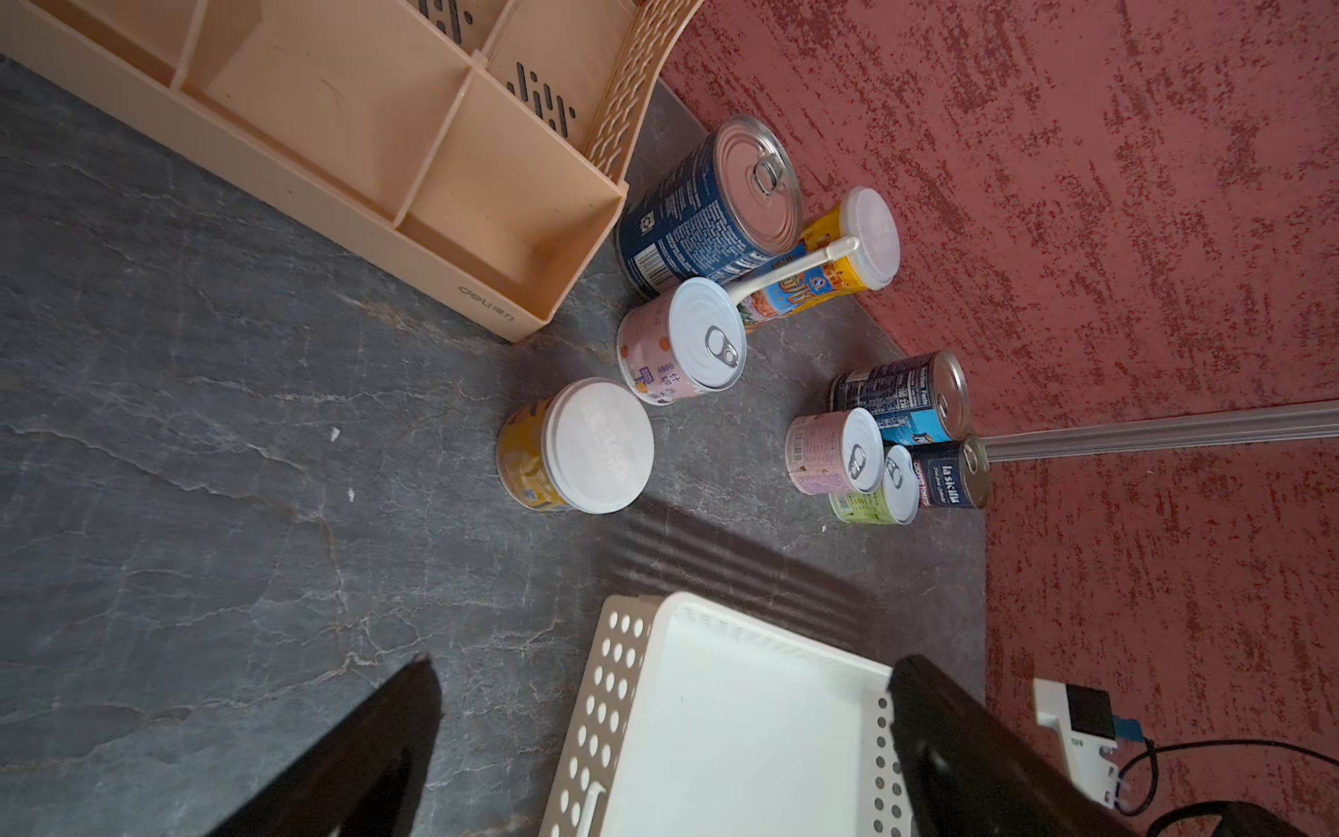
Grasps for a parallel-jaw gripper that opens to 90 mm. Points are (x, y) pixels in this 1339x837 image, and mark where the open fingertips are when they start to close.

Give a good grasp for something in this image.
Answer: [[562, 369], [589, 531]]

